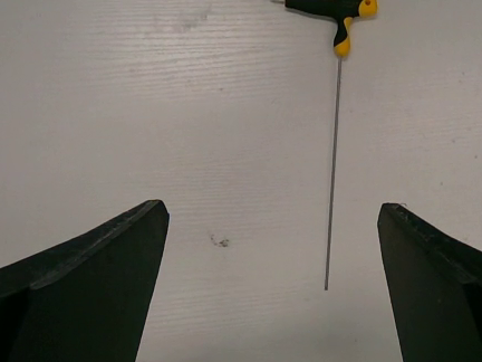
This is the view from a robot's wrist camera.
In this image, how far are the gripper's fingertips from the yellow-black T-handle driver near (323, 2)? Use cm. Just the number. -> 25.8
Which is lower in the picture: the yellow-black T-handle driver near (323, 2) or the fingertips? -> the fingertips
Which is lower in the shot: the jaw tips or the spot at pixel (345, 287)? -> the spot at pixel (345, 287)
